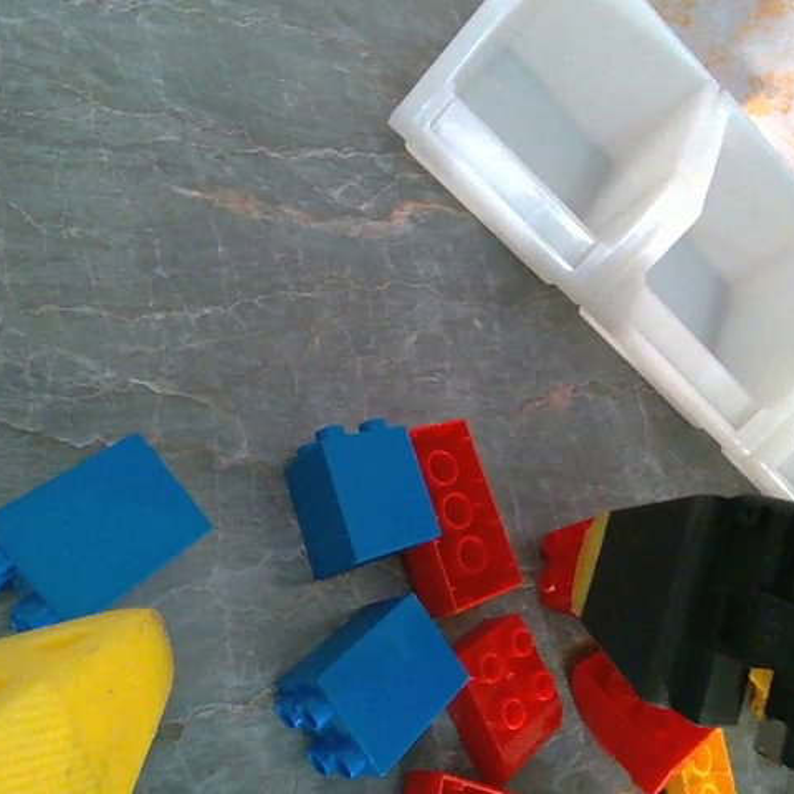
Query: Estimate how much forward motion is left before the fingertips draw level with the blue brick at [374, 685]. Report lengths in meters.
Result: Moving straight along its axis, the tool tip reaches the level of the blue brick at [374, 685] after 0.056 m.
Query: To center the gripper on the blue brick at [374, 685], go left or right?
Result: Compared with the jaws, the blue brick at [374, 685] is off to the left.
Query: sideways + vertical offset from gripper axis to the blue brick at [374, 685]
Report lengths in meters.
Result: Aligning the claw with the blue brick at [374, 685] in the gripper's own frame takes 0.030 m left and 0.076 m down.
